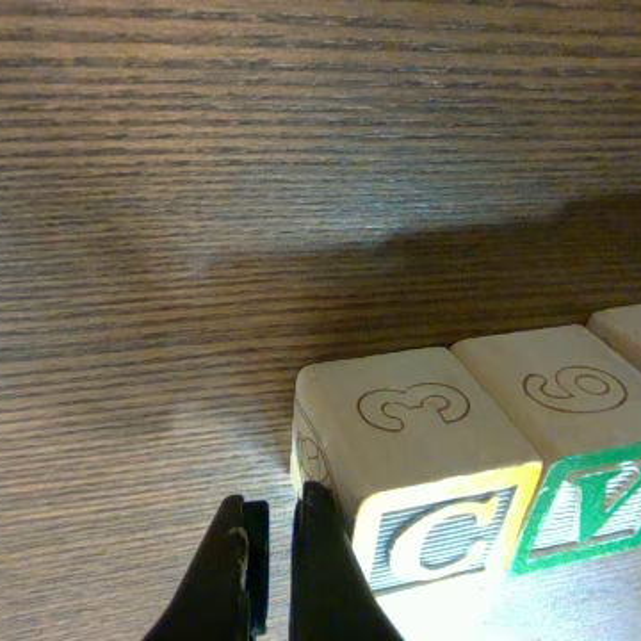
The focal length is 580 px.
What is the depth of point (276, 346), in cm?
10.0
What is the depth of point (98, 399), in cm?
9.7
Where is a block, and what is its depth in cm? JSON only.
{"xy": [616, 437], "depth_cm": 8.7}
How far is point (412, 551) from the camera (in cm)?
8.8
